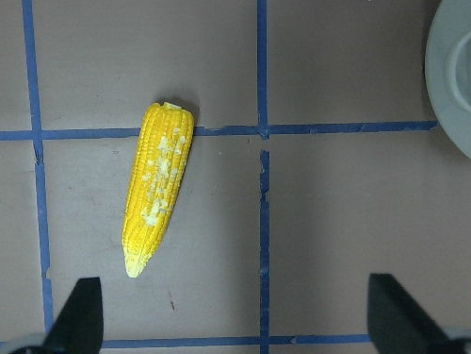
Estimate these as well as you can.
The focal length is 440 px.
In a pixel editor, which arrow, left or right, would you hold to drag a marker placed on the corn over to the lid?
Answer:
right
Should someone push the lid rightward, as the camera sees it, to bring it within the gripper's reach?
Answer:
no
Quick one, camera's view: which side of the corn is farther from the gripper, left or right?
Answer:
left
